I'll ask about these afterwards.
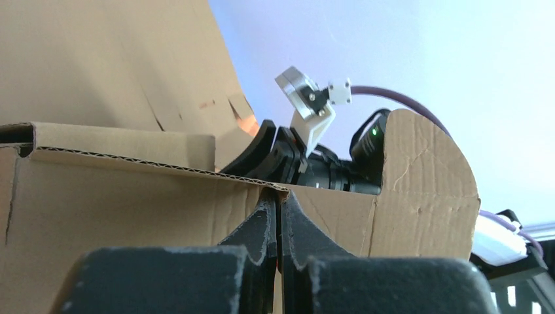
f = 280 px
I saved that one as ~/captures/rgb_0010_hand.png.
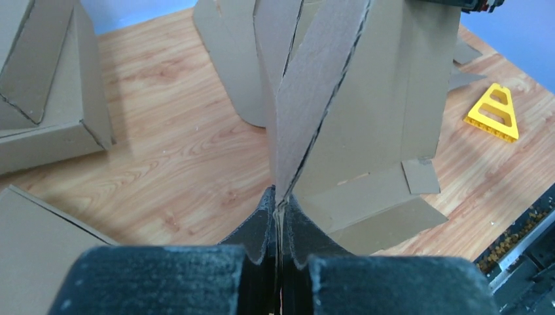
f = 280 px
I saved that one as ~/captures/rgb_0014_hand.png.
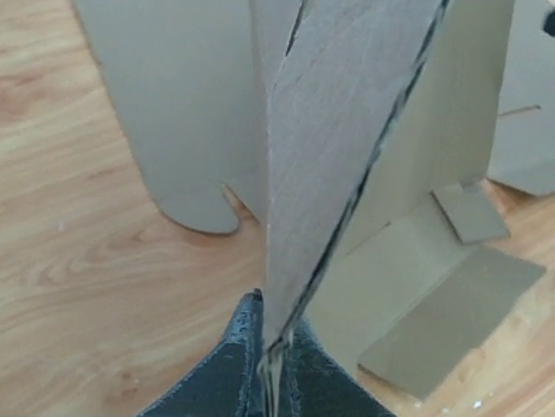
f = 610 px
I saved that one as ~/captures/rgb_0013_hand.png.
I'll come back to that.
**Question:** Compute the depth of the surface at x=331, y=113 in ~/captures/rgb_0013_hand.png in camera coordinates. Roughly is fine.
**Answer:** Roughly 11 centimetres.

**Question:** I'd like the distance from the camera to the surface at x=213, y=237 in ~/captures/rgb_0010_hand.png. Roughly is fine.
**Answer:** Approximately 14 centimetres.

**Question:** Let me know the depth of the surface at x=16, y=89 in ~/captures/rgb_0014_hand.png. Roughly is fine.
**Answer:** The surface at x=16, y=89 in ~/captures/rgb_0014_hand.png sits about 28 centimetres away.

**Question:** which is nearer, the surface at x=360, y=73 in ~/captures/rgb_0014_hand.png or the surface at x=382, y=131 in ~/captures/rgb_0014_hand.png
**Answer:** The surface at x=360, y=73 in ~/captures/rgb_0014_hand.png is closer.

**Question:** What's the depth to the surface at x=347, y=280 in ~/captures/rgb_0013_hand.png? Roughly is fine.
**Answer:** Its depth is about 48 centimetres.

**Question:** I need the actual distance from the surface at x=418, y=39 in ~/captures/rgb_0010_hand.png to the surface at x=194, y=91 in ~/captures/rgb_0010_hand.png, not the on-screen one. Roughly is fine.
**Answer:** 50 centimetres

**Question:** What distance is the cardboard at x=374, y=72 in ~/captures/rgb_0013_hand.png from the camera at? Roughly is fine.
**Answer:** Its depth is about 10 centimetres.

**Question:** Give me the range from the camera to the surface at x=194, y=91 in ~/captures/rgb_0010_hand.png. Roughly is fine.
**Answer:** It's about 47 centimetres away.

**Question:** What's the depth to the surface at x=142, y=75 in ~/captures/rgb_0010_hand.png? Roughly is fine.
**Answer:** 36 centimetres, roughly.

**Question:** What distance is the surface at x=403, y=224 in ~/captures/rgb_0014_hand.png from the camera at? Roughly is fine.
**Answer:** 41 centimetres.

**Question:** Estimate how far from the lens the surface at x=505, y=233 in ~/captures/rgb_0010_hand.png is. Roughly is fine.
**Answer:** About 39 centimetres.

